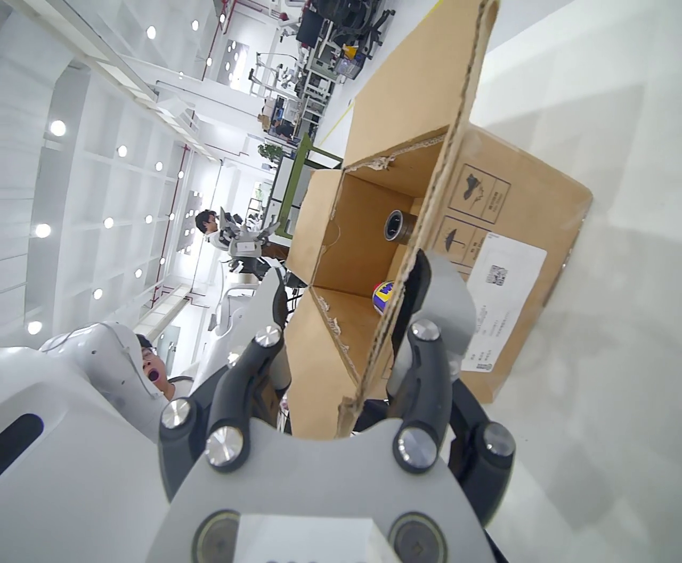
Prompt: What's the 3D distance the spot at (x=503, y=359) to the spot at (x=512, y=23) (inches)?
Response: 68.3 inches.

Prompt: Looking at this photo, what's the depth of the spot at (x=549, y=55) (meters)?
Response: 0.264 meters.

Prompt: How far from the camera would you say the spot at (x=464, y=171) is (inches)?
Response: 6.9 inches.

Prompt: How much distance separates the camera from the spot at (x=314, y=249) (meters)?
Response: 0.512 meters.

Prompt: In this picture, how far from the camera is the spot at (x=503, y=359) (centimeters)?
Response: 24.5 centimeters.

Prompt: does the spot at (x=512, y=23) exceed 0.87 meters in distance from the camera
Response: Yes.

